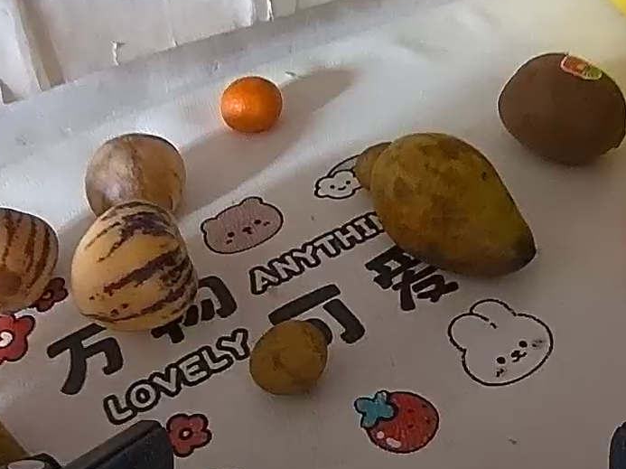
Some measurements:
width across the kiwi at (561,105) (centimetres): 6
